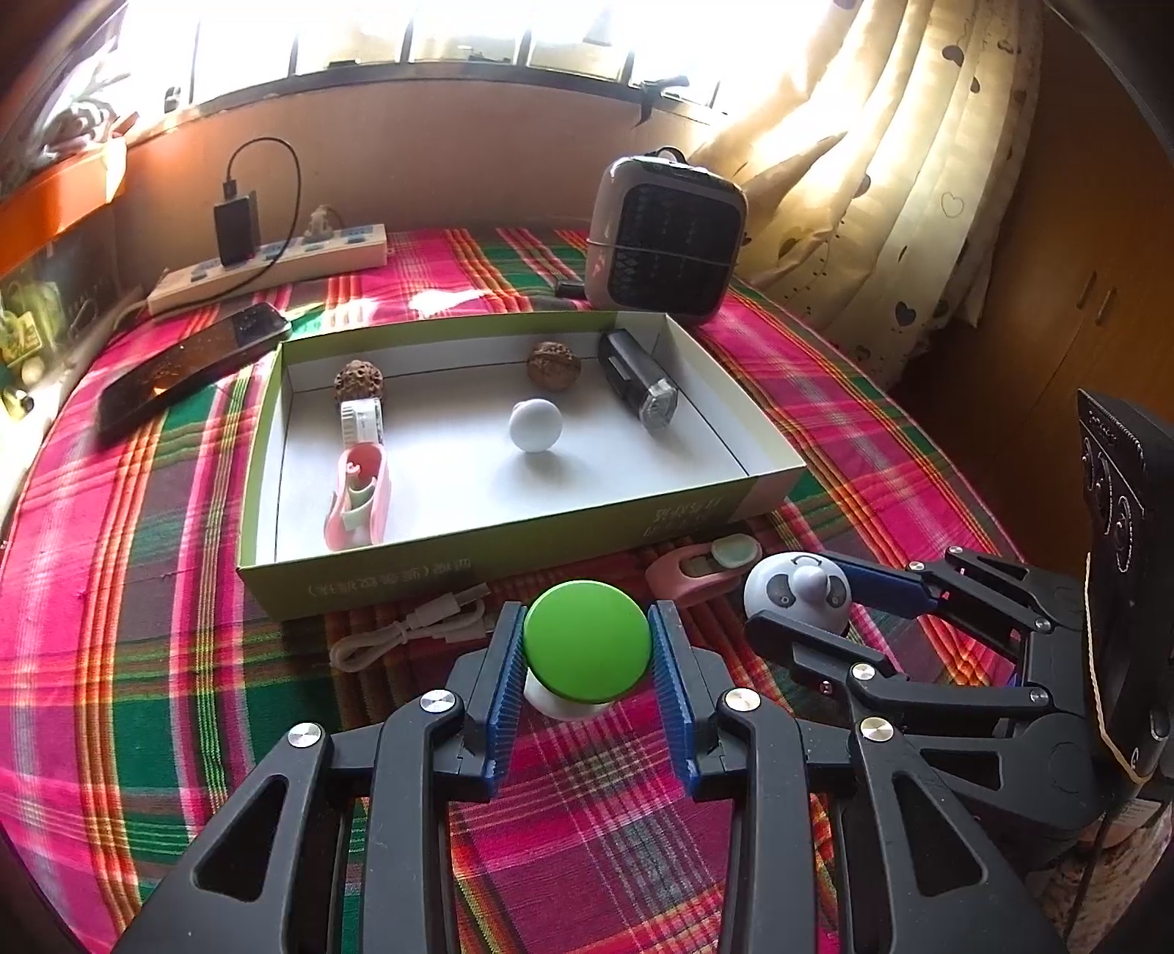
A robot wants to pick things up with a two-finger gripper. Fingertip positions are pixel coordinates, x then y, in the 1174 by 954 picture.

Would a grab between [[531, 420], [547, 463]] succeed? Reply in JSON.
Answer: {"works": true}

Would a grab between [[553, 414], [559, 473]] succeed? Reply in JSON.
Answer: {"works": true}

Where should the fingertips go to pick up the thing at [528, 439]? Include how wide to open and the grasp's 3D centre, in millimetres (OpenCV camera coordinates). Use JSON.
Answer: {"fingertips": [[477, 466], [580, 419]], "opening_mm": 65, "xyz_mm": [-26, -28, 218]}

